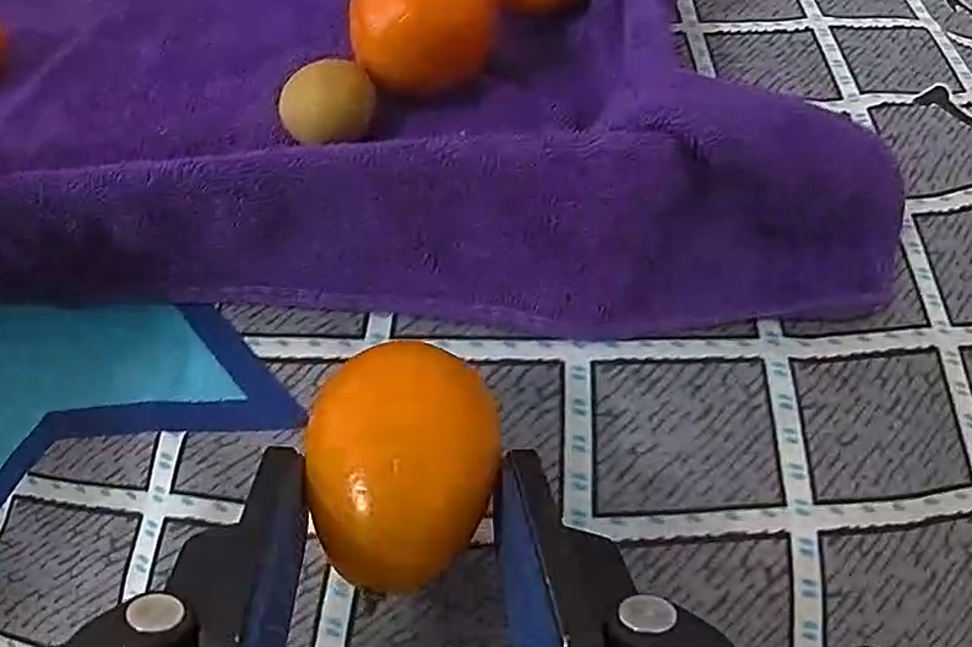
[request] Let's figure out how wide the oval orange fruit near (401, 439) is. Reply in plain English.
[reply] Something like 3.0cm.
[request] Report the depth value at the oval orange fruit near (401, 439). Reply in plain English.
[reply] It's about 11.0cm away.
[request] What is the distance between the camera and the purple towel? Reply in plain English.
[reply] About 13.9cm.
